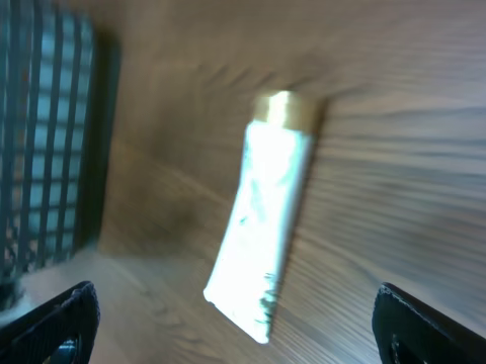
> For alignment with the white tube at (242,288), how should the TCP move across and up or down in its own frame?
Shift 0.6 cm right and 12.8 cm down.
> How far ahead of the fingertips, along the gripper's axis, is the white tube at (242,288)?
14.3 cm in the pointing direction.
